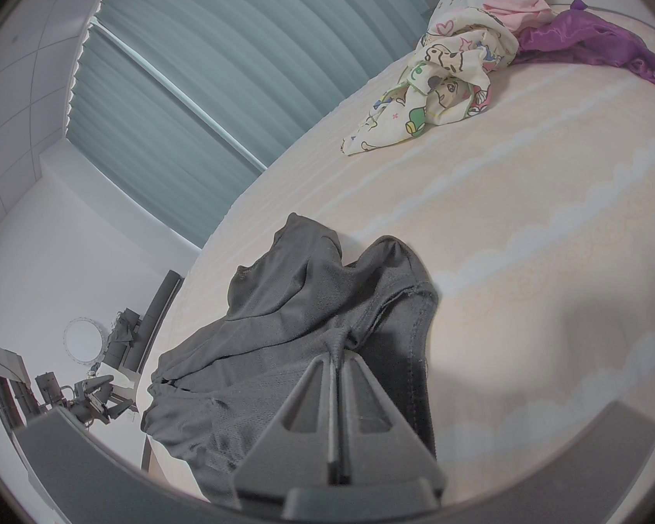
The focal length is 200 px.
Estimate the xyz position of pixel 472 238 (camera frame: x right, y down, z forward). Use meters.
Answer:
(0.084, -0.013, 0.100)

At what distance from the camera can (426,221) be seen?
131 mm

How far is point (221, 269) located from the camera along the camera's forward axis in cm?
47.8

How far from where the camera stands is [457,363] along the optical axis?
76mm

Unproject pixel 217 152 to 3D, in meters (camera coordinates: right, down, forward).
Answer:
(-0.949, -0.918, 1.446)

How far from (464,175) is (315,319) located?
0.152 meters

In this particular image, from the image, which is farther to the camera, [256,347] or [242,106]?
[242,106]

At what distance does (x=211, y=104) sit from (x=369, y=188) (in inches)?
67.61

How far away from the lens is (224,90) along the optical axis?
1.063m

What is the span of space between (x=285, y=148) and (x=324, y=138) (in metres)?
1.074

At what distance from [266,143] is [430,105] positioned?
1561 millimetres

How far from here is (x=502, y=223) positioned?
90 millimetres

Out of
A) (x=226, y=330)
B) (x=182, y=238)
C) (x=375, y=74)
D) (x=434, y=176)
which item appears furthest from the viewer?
(x=182, y=238)

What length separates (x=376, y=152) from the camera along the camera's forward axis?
0.797 ft

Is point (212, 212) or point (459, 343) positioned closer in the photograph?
point (459, 343)

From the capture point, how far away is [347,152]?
11.60 inches

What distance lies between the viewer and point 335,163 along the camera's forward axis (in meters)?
0.326

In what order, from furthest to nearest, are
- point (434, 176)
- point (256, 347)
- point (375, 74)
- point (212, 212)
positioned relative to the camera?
point (212, 212)
point (375, 74)
point (256, 347)
point (434, 176)

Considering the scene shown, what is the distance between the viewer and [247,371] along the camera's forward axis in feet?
0.547

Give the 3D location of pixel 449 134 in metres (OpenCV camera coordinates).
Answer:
(0.123, -0.127, 0.159)

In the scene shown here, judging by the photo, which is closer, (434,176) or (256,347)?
(434,176)

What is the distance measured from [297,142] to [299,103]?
1.506 feet

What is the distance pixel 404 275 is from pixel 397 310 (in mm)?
21
